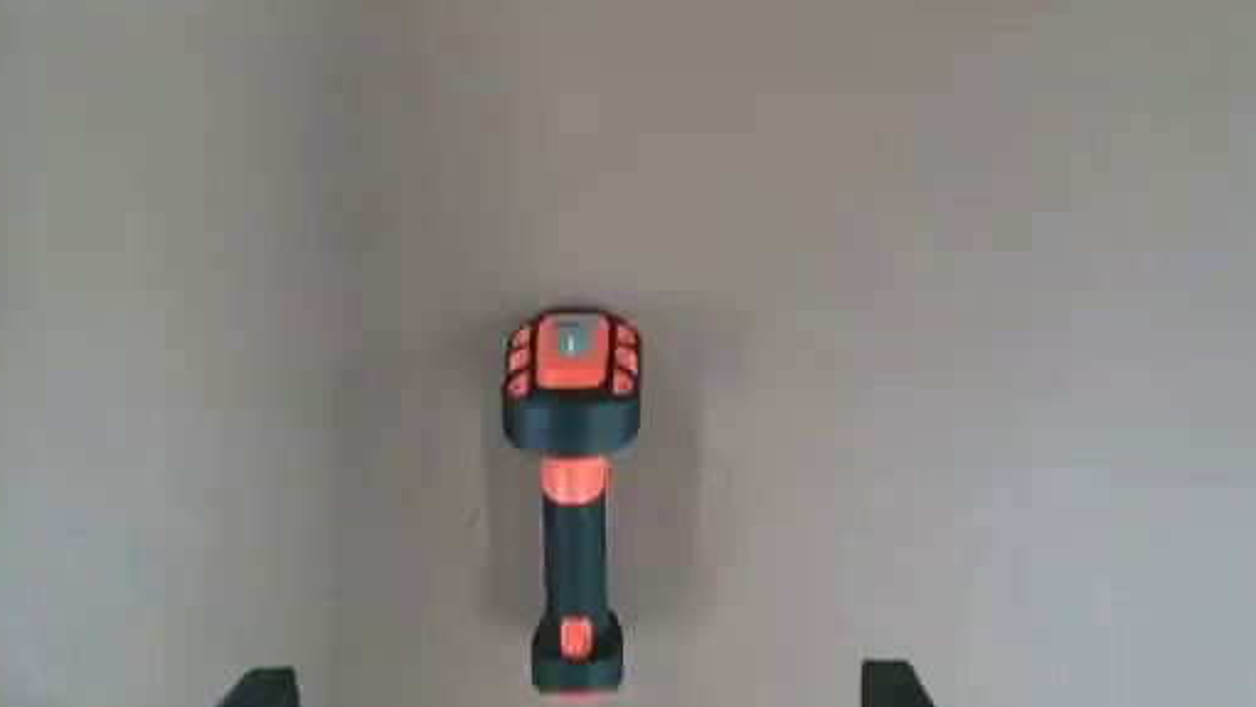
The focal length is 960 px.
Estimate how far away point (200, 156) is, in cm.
52.2
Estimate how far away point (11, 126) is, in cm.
51.8
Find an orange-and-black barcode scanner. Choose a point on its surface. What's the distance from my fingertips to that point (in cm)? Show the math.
Where the fingertips would meet: pixel (588, 668), depth: about 15.6 cm
Orange-and-black barcode scanner: pixel (575, 360), depth: about 47.1 cm
Ahead = object depth - fingertip depth = 47.1 - 15.6 = 31.5 cm
Right of the fingertips: about -2.4 cm
Down from the fingertips: about -4.2 cm
Total distance = sqrt(ahead^2 + right^2 + down^2) = sqrt(31.5^2 + (-2.4)^2 + (-4.2)^2) = 31.9 cm
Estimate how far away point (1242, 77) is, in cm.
53.6
